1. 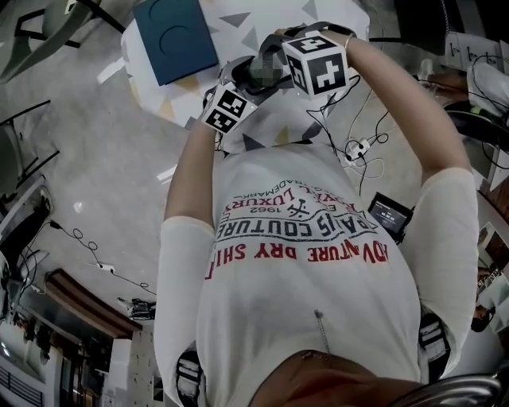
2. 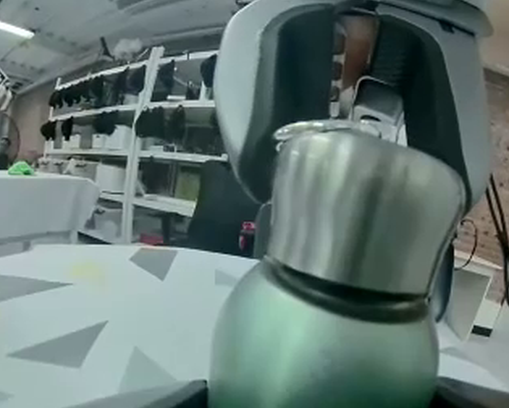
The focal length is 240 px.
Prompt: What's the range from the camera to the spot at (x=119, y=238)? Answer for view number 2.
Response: 2.37 metres

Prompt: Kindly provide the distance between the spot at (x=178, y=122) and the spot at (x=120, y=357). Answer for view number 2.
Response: 2.15 metres

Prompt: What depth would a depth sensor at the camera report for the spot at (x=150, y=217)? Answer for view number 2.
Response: 2.50 metres

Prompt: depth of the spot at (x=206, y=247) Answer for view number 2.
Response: 1.62 metres

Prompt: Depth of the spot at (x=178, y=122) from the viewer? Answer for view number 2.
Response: 2.07 metres

